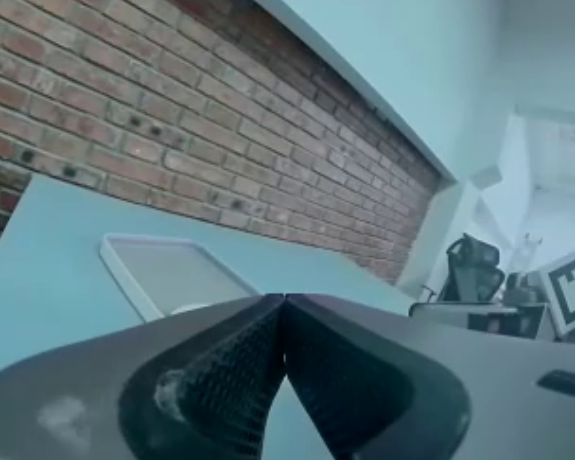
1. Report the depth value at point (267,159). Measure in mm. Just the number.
949
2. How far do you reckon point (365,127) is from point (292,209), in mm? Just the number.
512
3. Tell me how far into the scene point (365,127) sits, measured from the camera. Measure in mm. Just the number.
1207
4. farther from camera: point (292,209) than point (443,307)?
yes
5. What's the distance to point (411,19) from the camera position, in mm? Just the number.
933
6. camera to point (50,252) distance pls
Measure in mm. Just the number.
356
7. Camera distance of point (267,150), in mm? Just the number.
932
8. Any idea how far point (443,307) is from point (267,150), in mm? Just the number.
777
